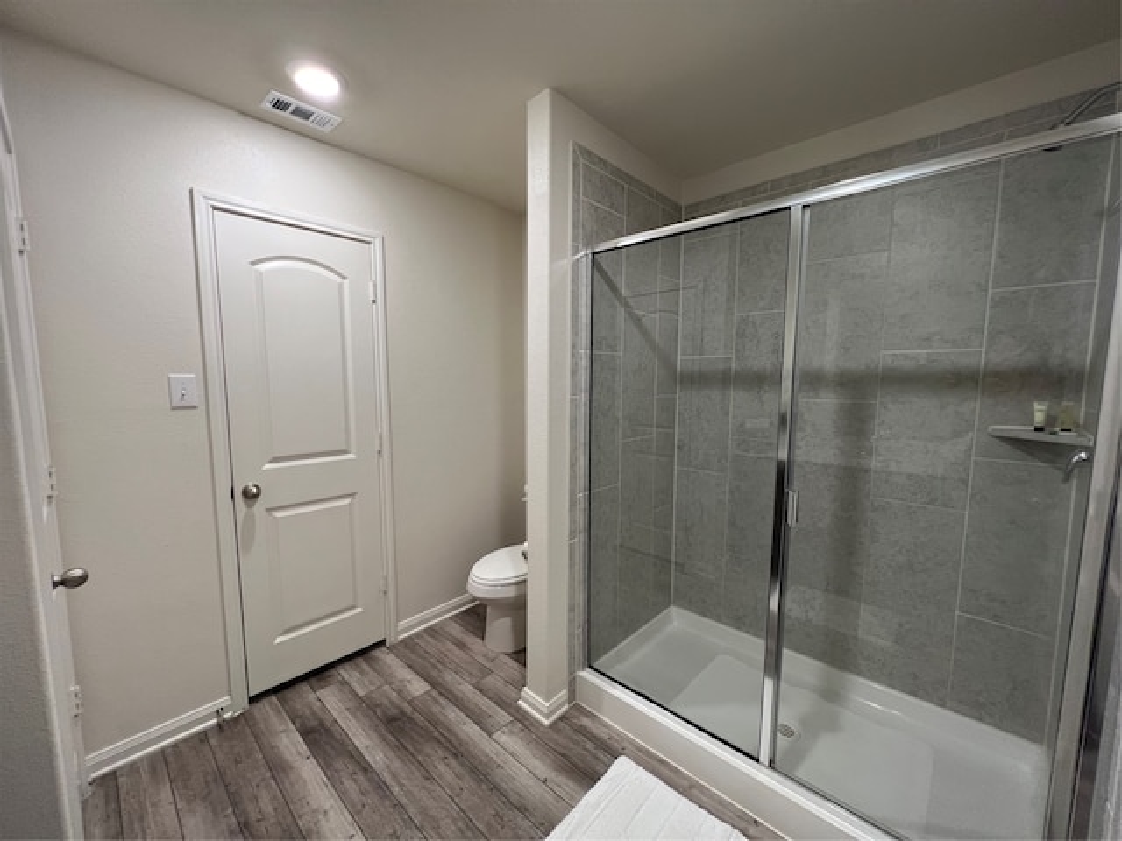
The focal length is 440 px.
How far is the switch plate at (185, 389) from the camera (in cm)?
157.6
